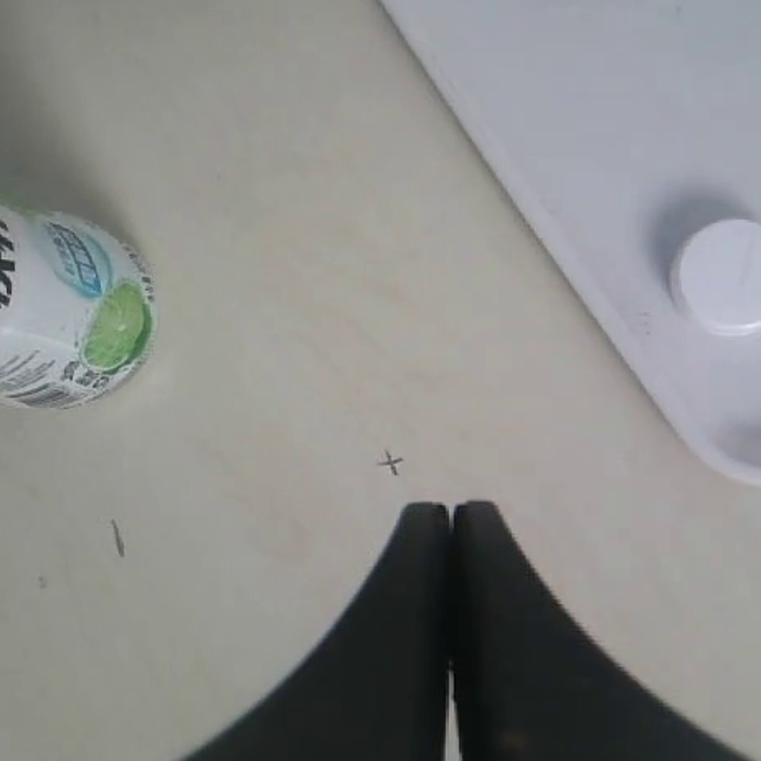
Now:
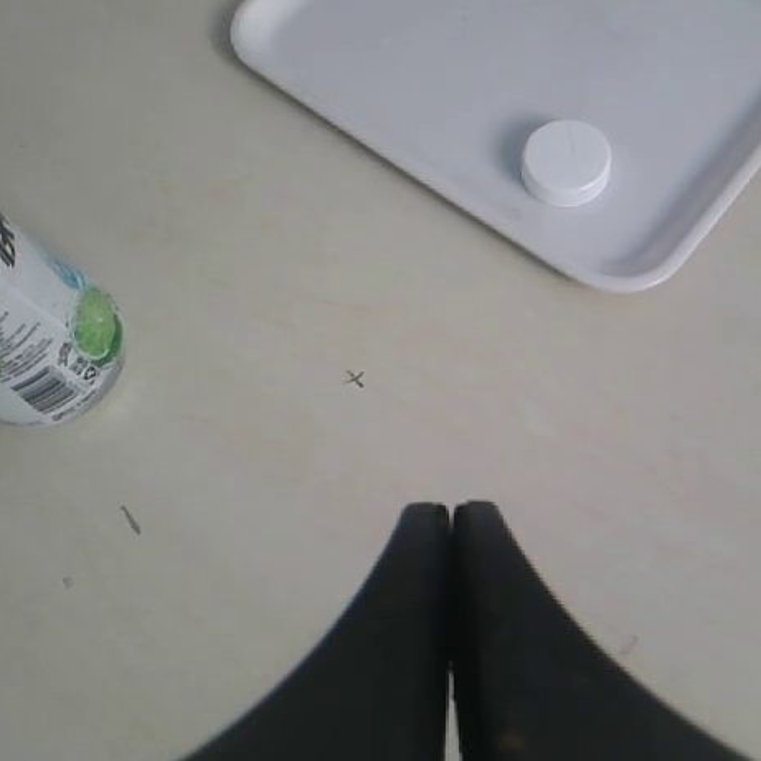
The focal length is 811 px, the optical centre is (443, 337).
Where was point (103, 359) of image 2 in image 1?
[119, 366]
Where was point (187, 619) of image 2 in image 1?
[148, 668]
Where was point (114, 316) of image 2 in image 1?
[145, 309]
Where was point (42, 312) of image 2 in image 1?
[42, 340]
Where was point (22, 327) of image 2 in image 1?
[15, 358]
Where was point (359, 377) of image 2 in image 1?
[395, 462]
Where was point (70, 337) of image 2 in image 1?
[78, 355]
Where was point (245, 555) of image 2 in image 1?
[221, 623]
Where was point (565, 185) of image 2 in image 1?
[717, 318]
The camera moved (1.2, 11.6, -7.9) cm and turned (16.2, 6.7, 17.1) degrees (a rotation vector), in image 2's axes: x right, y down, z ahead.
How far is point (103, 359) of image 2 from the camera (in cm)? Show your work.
Match in image 1: (119, 366)
Lens distortion: small
Without the rotation = (119, 366) rotated by (-16.2, -6.7, -17.1) degrees = (39, 735)
Shift in y = 735 − 359 = 376 px
Pixels from centre = 735 − 337 = 398 px
Depth = (focal length × move down − pixels from centre × move ahead) / shift = (811 × 11.6 − 398 × (-7.9)) / 376 = (9407.6 − (-3144.2)) / 376 = 12551.8 / 376 = 33.4 cm
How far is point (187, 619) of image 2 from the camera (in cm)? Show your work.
Match in image 1: (148, 668)
Lens distortion: small
Without the rotation = (148, 668) rotated by (-16.2, -6.7, -17.1) degrees = (144, 1120)
Shift in y = 1120 − 619 = 501 px
Pixels from centre = 1120 − 337 = 783 px
Depth = (focal length × move down − pixels from centre × move ahead) / shift = (811 × 11.6 − 783 × (-7.9)) / 501 = (9407.6 − (-6185.7)) / 501 = 15593.3 / 501 = 31.1 cm
